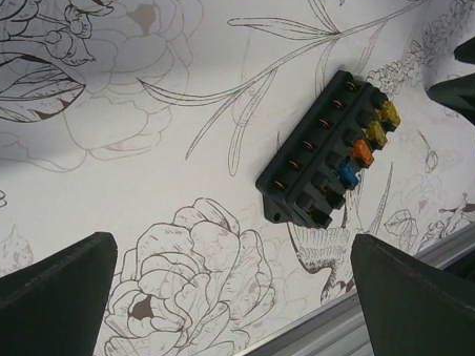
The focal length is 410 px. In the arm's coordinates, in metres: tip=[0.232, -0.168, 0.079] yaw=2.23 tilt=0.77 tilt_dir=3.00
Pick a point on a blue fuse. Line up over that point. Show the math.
Blue fuse: at (348, 176)
Going straight down, the gripper lands at: (137, 183)
Offset right in the picture ≈ 0.117 m
Offset up in the picture ≈ -0.010 m
Picture right, in the arm's axes = (cos(yaw), sin(yaw)) = (cos(2.23), sin(2.23)) = (-0.612, 0.790)
Picture up, in the arm's axes = (-sin(yaw), cos(yaw)) = (-0.790, -0.612)
Move = offset right × picture right + offset up × picture up = 0.117 × (-0.612, 0.790) + (-0.010) × (-0.790, -0.612) = (-0.064, 0.099) m
New position = tip + move = (0.232, -0.168) + (-0.064, 0.099) = (0.168, -0.069) m
Length of the move = √((-0.064)² + 0.099²) = 0.118 m
Lined up before the move (within 0.02 m)? 0.118 ≥ 0.02, so no
